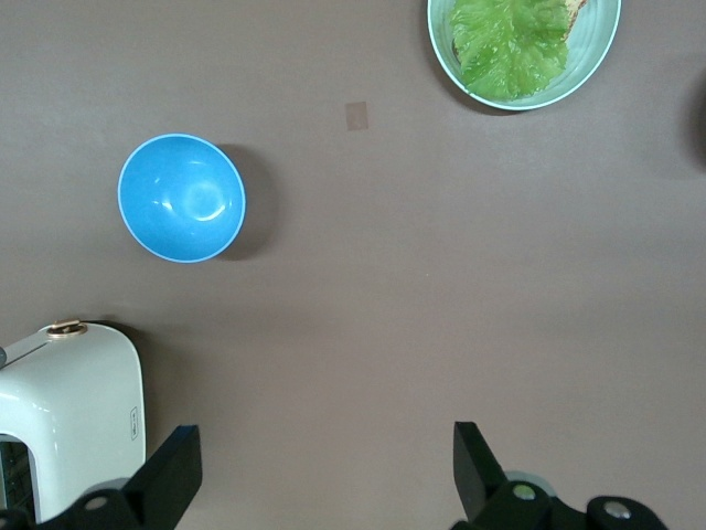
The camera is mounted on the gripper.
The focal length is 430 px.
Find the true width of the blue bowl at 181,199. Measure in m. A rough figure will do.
0.14 m
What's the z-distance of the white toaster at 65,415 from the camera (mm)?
407 mm
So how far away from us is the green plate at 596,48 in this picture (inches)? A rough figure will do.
18 in
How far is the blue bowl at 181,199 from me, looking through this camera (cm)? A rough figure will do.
49 cm
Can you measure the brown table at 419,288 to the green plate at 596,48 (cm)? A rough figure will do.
32 cm
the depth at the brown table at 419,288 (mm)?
523 mm
